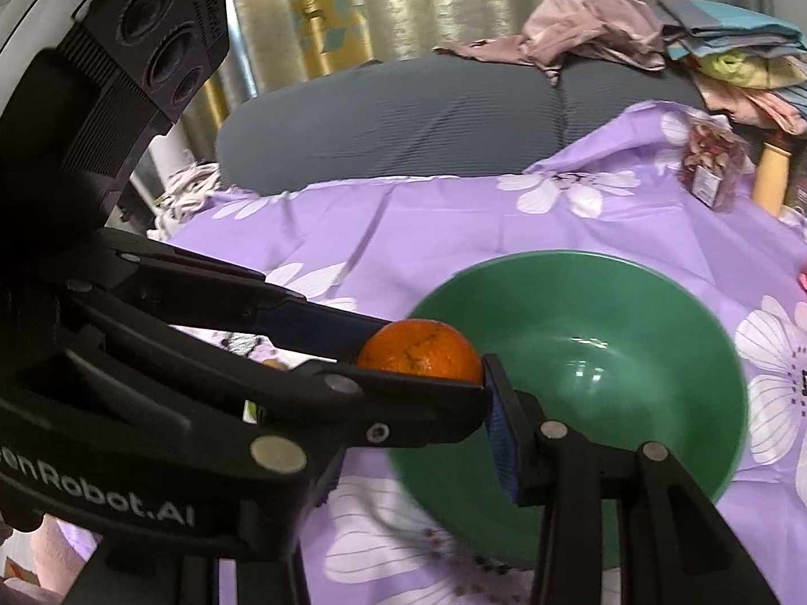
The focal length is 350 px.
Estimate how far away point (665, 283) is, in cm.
19.0
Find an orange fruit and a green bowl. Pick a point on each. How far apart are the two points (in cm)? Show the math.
Orange fruit: at (406, 346), depth ≈ 9.9 cm
Green bowl: at (620, 356), depth ≈ 22.4 cm
Difference in the image plane ≈ 15.7 cm
Depth difference = 22.4 − 9.9 = 12.5 cm
Straight-line distance = √(difference in the image plane² + depth difference²) = √(15.7² + 12.5²) = 20.1 cm
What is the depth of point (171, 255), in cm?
9.7
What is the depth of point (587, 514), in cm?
4.7
